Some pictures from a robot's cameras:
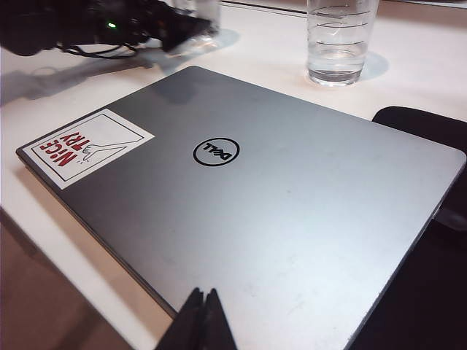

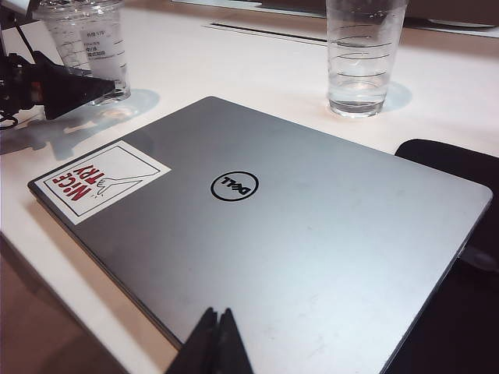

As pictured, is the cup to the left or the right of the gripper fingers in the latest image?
right
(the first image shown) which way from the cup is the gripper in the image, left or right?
left
